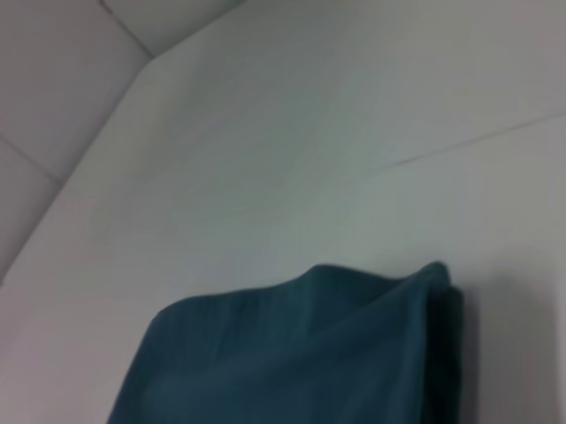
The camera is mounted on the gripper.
Camera-to-surface at (438, 386) range?
1. 14.8 cm 2. 26.5 cm 3. 4.7 cm 4. 8.3 cm

2. 26.5 cm

Camera-to-surface at (521, 111) range?
1. 16.5 cm 2. 7.5 cm 3. 36.3 cm

3. 36.3 cm

Camera-to-surface at (41, 96) range?
1. 331.3 cm 2. 98.4 cm 3. 53.6 cm 4. 180.5 cm

2. 98.4 cm

Camera-to-surface at (436, 208) range?
1. 56.8 cm 2. 35.3 cm

2. 35.3 cm

Camera-to-surface at (218, 238) range?
1. 86.5 cm 2. 29.3 cm 3. 50.3 cm 4. 148.7 cm

3. 50.3 cm

Camera-to-surface at (233, 63) range?
1. 48.5 cm 2. 81.8 cm

2. 81.8 cm

